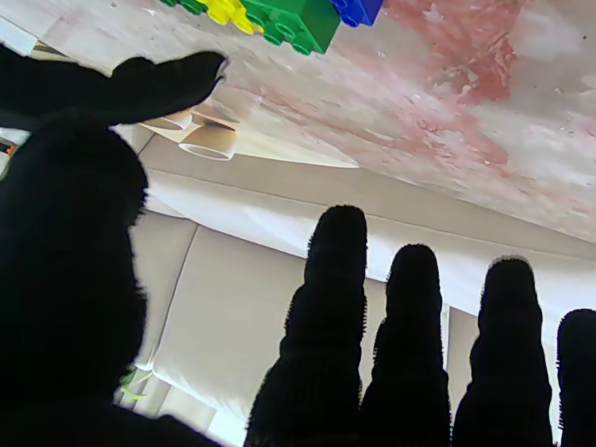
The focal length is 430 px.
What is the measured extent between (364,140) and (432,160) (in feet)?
0.256

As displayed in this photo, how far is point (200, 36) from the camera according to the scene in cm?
37.2

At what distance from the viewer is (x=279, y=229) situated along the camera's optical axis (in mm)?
623

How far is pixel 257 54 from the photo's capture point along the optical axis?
1.135ft

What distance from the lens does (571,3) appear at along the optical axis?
14.4 centimetres

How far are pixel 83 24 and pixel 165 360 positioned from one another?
1.459ft

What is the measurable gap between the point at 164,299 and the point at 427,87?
1.836ft

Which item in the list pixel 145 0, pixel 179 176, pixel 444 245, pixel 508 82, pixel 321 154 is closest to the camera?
pixel 508 82

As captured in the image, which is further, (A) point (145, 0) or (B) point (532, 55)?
(A) point (145, 0)

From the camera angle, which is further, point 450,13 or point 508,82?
point 508,82

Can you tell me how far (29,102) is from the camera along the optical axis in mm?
229

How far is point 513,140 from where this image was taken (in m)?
0.272

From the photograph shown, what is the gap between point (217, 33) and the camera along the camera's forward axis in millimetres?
347

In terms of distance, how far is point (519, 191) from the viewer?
14.29 inches

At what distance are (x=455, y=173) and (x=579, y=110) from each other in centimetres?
19.6

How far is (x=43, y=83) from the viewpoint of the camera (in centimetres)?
23.3

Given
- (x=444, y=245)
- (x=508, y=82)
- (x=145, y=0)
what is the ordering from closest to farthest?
(x=508, y=82)
(x=145, y=0)
(x=444, y=245)

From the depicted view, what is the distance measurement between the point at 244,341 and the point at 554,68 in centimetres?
52.4

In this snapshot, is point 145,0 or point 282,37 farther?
point 145,0

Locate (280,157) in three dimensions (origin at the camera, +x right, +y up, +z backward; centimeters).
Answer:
(-2.2, 10.0, -66.8)

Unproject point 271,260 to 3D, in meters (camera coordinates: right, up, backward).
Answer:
(-0.032, -0.051, -0.619)

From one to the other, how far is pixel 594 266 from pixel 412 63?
0.331 meters

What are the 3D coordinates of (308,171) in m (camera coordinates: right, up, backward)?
(0.019, 0.075, -0.636)
